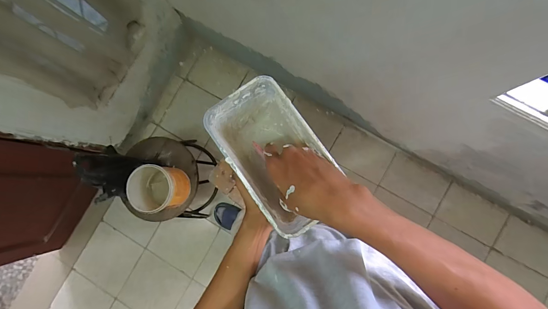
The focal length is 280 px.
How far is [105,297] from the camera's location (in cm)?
151.8

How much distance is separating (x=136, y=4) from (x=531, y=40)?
1.342 m

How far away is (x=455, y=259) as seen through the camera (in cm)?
28.6

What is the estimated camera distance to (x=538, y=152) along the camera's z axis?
2.721ft

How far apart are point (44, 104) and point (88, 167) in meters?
0.434

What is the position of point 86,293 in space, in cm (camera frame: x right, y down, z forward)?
(-100.8, 74.5, 152.2)

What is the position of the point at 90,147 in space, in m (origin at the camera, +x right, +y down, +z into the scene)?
(-0.870, -0.032, 1.344)

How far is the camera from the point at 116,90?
4.405 ft

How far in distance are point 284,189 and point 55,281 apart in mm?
1886

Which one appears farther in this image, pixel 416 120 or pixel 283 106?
pixel 416 120

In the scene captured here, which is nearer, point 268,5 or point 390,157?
point 268,5

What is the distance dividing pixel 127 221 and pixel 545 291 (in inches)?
81.94

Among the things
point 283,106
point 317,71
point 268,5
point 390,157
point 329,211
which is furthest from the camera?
point 390,157

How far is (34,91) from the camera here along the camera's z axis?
102.3cm

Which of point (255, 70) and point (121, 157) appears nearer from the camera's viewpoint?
point (121, 157)

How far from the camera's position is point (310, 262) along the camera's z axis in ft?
1.257

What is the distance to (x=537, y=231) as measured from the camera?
1337 mm

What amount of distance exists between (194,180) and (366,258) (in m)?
0.815

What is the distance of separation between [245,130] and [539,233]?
1.600 metres

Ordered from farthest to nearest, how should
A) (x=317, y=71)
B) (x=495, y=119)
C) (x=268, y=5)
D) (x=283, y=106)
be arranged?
1. (x=317, y=71)
2. (x=268, y=5)
3. (x=495, y=119)
4. (x=283, y=106)

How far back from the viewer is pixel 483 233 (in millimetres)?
1379

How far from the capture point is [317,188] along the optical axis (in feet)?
1.010

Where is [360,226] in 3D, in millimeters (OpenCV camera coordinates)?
(89, 74, 292)
